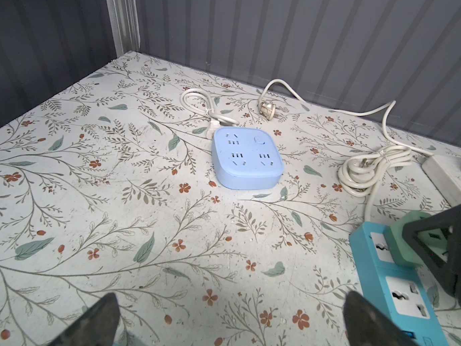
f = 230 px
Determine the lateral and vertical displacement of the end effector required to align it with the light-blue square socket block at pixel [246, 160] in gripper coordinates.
Right: 2.6 centimetres and down: 3.5 centimetres.
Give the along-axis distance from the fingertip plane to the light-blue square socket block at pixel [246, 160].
22.9 centimetres.
